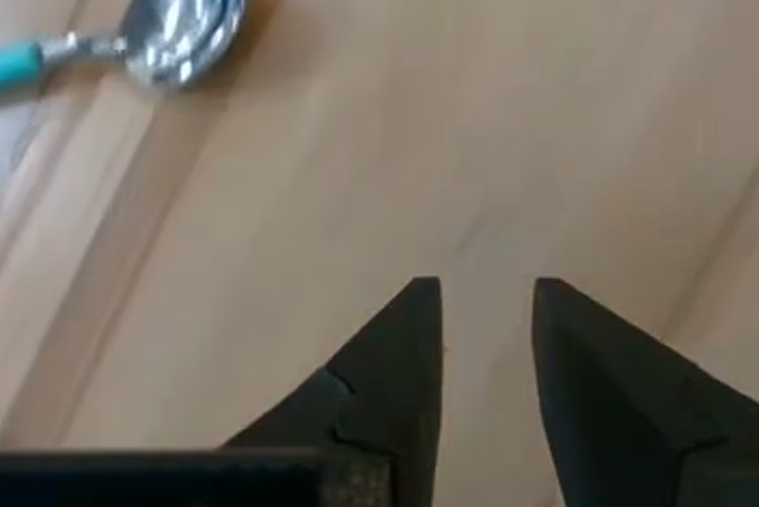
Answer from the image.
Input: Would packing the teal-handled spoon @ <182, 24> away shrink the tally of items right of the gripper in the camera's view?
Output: no
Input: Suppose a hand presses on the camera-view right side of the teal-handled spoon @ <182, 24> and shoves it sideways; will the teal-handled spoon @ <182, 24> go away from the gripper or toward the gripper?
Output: away from the gripper
